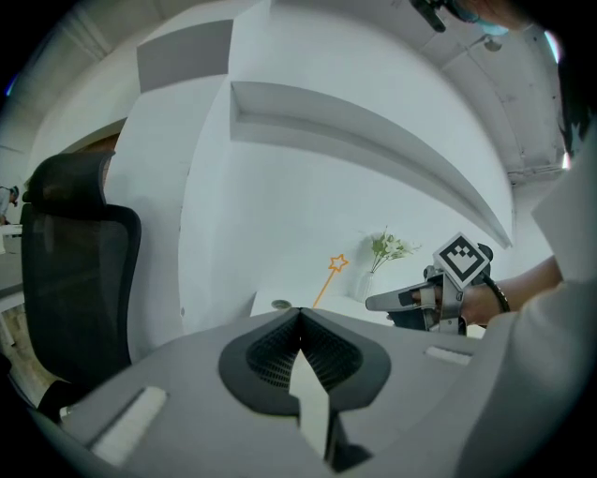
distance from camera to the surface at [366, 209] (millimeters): 560
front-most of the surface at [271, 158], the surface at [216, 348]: surface at [216, 348]
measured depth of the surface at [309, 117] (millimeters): 476
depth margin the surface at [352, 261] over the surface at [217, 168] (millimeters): 142
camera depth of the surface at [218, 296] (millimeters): 485
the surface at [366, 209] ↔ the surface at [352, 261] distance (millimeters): 231
